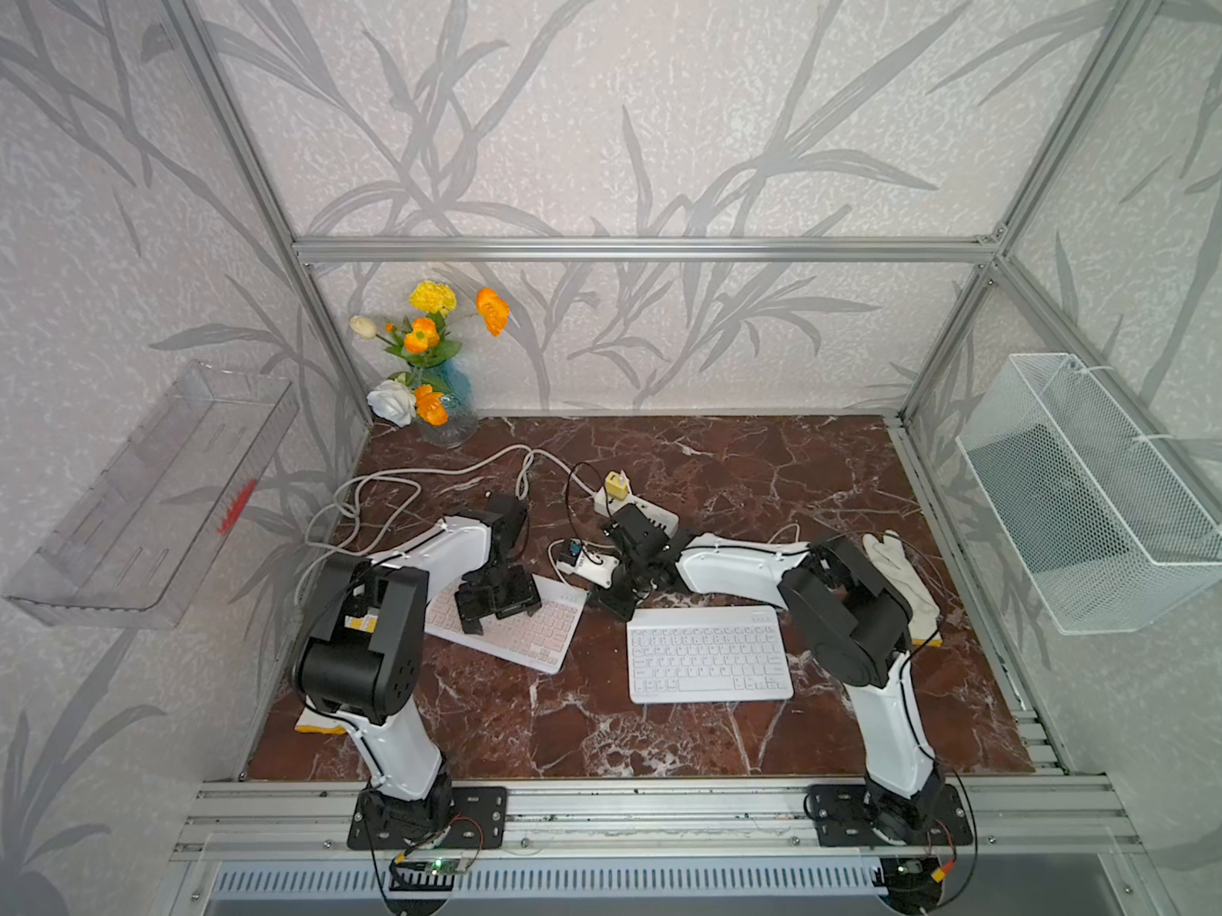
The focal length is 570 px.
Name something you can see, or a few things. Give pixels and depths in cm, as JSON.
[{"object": "aluminium front rail", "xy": [1016, 818], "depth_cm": 76.5}, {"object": "power strip white cord", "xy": [510, 447], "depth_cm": 116.3}, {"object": "white wire mesh basket", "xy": [1123, 563], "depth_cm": 61.4}, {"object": "flower bouquet in vase", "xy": [431, 392], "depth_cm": 90.4}]
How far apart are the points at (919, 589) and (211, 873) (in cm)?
109.6
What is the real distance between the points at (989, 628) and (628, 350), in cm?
81.8
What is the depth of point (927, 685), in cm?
86.6
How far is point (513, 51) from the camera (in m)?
0.765
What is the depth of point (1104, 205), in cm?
78.7
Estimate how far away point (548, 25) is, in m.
0.745
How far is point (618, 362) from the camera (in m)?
1.179
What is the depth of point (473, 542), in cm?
66.1
